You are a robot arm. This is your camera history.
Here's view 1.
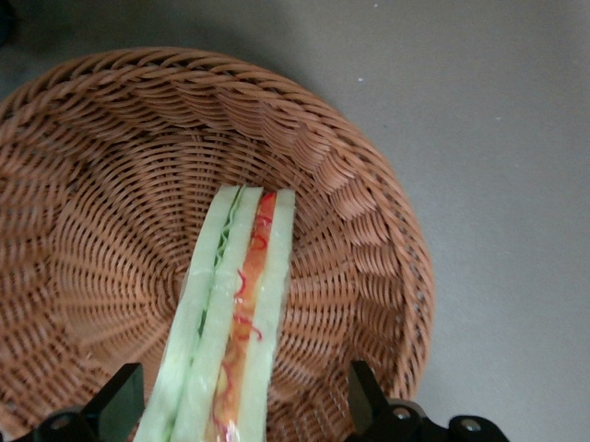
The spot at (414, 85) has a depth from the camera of 22.1 cm.
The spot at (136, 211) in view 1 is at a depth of 22.9 cm.
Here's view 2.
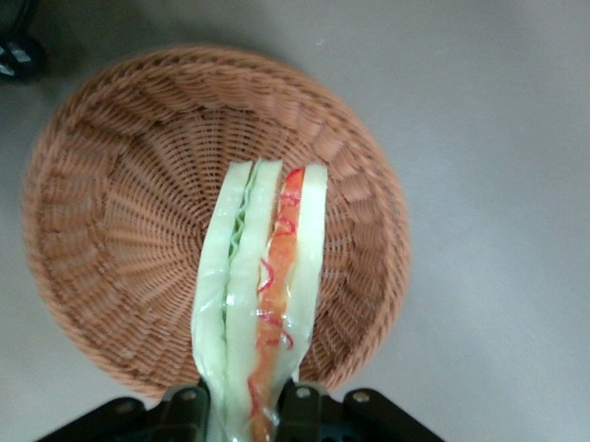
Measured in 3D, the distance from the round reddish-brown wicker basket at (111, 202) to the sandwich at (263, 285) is 22.3 cm.
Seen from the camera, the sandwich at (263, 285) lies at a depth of 13.1 cm.
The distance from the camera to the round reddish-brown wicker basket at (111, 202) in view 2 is 29.7 cm.
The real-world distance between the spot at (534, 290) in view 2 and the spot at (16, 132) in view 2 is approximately 46.4 cm.
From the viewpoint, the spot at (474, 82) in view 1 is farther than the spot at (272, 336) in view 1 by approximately 5.6 cm.
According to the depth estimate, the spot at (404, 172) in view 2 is 28.8 cm from the camera.
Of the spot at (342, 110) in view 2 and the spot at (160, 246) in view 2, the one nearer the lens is the spot at (342, 110) in view 2.
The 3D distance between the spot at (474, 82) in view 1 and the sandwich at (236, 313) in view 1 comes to 19.7 cm.
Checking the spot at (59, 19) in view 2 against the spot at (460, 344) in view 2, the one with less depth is the spot at (59, 19) in view 2.
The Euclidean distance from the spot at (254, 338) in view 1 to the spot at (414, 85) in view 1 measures 17.6 cm.
